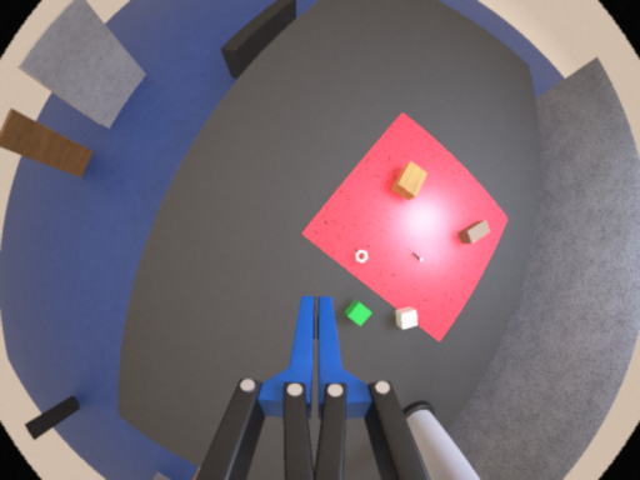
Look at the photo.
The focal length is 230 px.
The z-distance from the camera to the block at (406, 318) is 0.36 meters.
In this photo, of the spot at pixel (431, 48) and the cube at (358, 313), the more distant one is the spot at pixel (431, 48).
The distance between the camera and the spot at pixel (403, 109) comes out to 0.41 meters.
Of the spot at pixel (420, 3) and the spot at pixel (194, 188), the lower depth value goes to the spot at pixel (194, 188).
